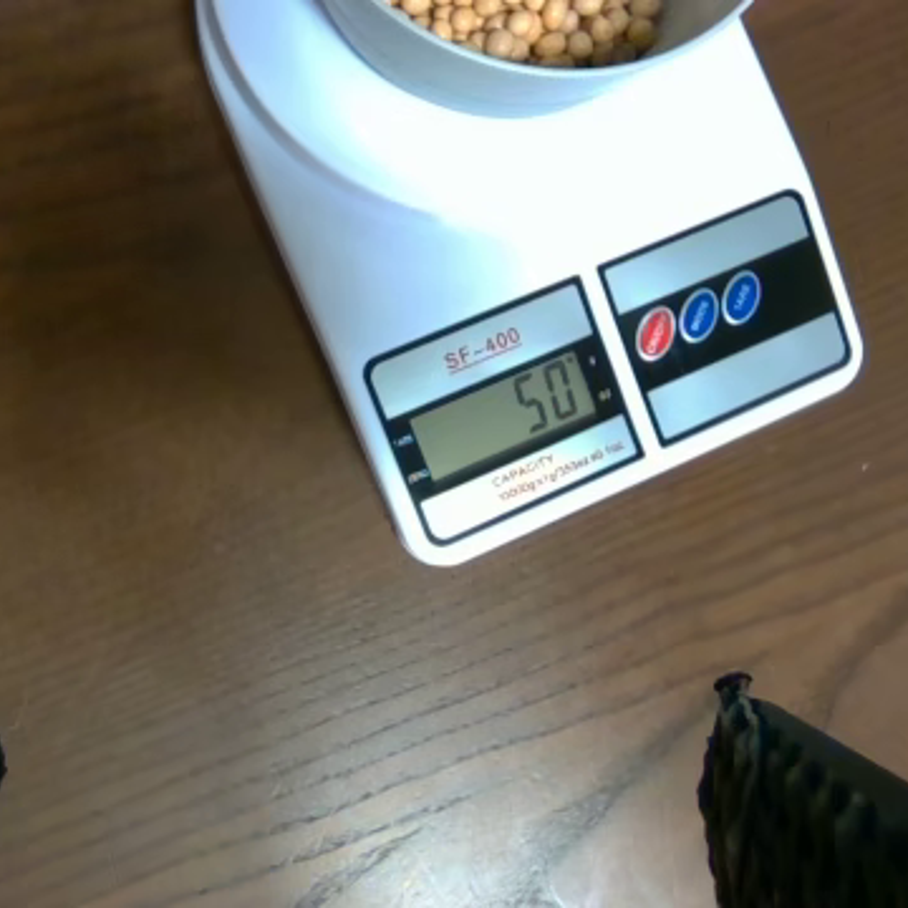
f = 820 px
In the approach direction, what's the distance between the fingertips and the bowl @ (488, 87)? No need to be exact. 0.12 m.
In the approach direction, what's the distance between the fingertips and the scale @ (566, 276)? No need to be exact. 0.16 m.
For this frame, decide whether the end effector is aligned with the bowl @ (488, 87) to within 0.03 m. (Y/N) N
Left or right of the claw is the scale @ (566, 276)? Should be right.
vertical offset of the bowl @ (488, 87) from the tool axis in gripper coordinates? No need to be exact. Shift 0.07 m up.
